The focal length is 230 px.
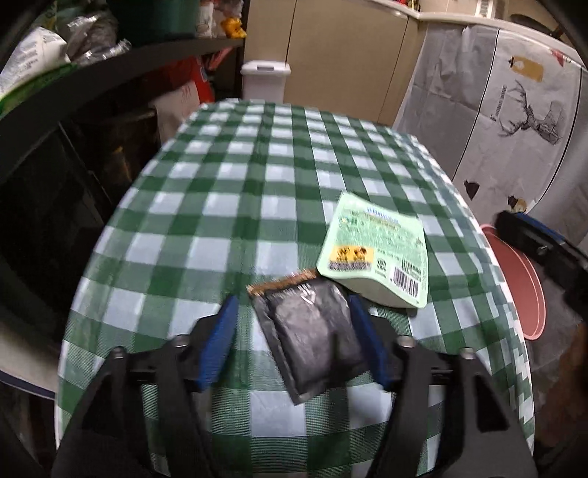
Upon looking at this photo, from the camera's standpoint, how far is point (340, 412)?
0.109 meters

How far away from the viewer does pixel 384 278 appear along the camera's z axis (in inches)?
5.93

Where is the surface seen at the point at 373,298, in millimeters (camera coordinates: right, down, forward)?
(60, 45, 161)

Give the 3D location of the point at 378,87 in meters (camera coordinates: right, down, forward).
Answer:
(0.441, -0.801, 0.934)

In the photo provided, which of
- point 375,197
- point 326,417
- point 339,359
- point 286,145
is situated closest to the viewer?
point 326,417

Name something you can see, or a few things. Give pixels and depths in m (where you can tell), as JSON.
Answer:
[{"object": "desk", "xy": [228, 184], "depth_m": 0.229}, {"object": "crinkled black foil sachet", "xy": [312, 331], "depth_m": 0.141}, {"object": "bucket", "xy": [518, 283]}, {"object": "flat green packet", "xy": [379, 250], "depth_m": 0.170}]

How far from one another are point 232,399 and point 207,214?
0.156 m

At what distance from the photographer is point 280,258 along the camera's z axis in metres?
0.178

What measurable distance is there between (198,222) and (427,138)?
0.917 meters

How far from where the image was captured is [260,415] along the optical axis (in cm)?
10.3

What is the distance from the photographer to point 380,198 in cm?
25.4

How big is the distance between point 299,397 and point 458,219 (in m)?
0.297

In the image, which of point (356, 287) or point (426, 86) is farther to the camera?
point (426, 86)

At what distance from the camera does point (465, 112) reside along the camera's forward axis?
1.617 feet

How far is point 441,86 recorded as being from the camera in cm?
58.7

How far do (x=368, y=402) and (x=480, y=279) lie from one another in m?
0.194

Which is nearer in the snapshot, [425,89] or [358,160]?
[358,160]

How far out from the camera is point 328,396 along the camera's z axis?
116mm
